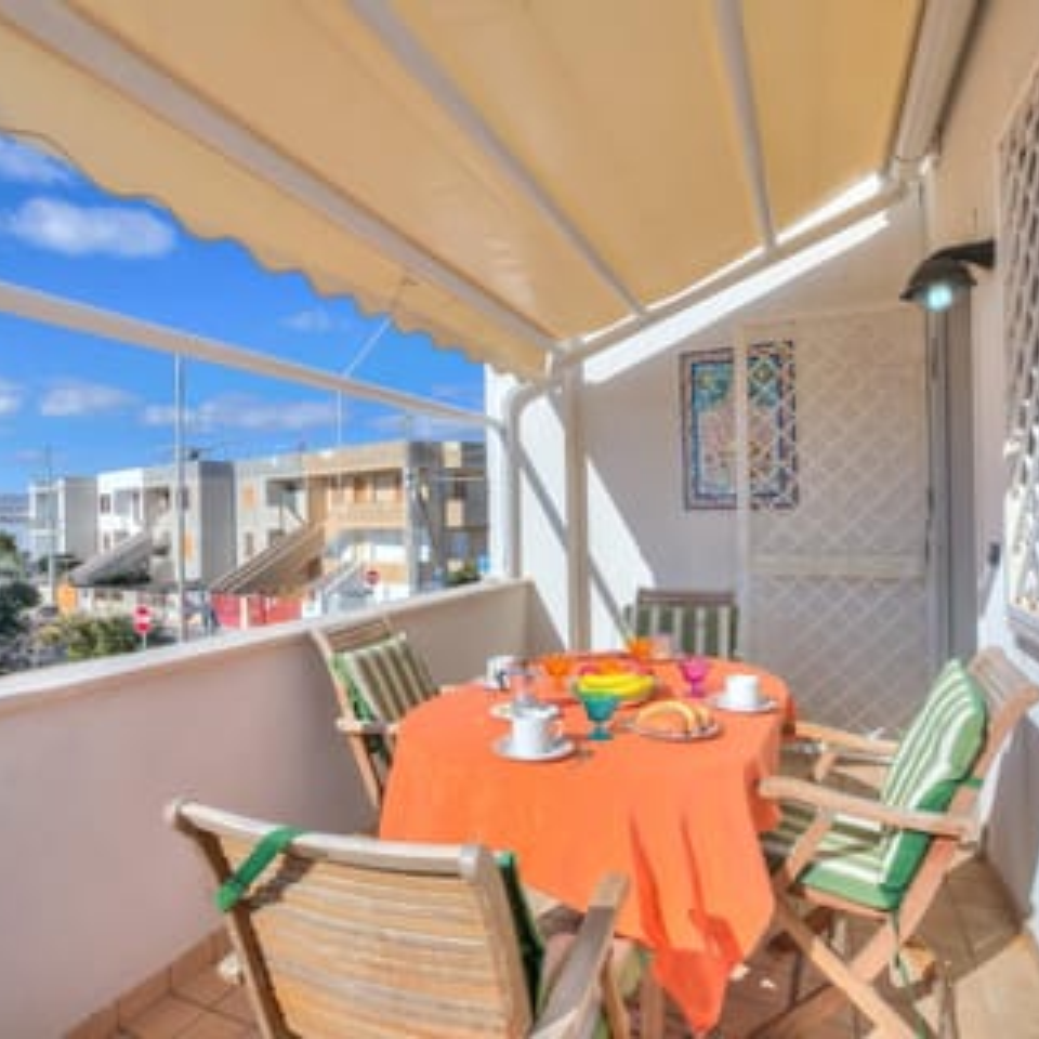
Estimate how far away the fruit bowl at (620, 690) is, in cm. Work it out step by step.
Edge pixels: (573, 688), (656, 688)
Actual size ≈ 28.0 cm
Size in the image = 656 - 573 = 83 px
Focal length ≈ 740 px
Depth = focal length × actual size / size in the image = 740 × 28.0 / 83 = 249.6 cm
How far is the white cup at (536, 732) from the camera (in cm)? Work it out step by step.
Edge pixels: (533, 705), (533, 759)
Actual size ≈ 14.3 cm
Size in the image = 759 - 705 = 54 px
Depth = focal length × actual size / size in the image = 740 × 14.3 / 54 = 196.0 cm
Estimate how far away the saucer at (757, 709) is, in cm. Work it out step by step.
Edge pixels: (705, 704), (777, 705)
Actual size ≈ 22.9 cm
Size in the image = √((777 - 705)² + (705 - 704)²) = 72 px
Depth = focal length × actual size / size in the image = 740 × 22.9 / 72 = 235.4 cm
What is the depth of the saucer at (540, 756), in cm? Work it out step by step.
Edge pixels: (496, 751), (575, 751)
Actual size ≈ 21.3 cm
Size in the image = 575 - 496 = 79 px
Depth = focal length × actual size / size in the image = 740 × 21.3 / 79 = 199.5 cm
